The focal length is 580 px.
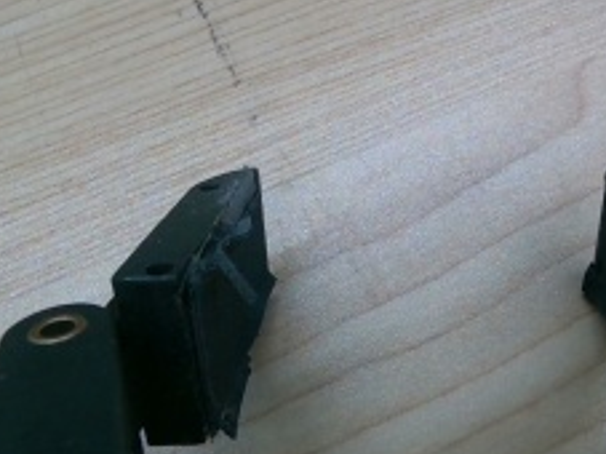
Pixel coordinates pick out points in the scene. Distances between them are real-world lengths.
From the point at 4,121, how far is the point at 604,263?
0.126 meters

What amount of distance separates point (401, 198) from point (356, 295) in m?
0.022

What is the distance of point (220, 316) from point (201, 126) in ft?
0.202

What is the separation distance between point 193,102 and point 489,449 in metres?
0.093

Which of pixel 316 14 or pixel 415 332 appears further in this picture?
pixel 316 14

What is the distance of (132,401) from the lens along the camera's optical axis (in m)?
0.066

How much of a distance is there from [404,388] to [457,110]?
0.061 m

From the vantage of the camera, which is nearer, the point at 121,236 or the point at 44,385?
the point at 44,385

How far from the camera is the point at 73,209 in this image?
124mm

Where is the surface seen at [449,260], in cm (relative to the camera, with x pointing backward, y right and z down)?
(-10.8, 2.8, 0.6)

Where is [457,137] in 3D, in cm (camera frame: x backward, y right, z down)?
(-12.0, 3.3, -1.9)

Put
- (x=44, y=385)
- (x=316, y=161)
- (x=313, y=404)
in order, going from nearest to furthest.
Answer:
(x=44, y=385)
(x=313, y=404)
(x=316, y=161)

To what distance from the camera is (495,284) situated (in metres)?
0.105

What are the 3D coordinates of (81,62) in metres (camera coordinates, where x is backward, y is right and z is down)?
(-0.142, -0.050, -0.038)

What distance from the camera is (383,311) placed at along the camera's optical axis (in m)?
0.106

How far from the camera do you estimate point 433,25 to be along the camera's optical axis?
135 millimetres

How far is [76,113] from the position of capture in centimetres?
13.5

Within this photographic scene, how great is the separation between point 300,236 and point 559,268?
5.0cm

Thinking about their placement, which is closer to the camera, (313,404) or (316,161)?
(313,404)

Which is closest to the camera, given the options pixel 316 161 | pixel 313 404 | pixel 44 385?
pixel 44 385

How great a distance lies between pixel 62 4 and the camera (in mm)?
151

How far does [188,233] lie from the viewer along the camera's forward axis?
0.079 m

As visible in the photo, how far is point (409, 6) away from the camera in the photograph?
0.453ft
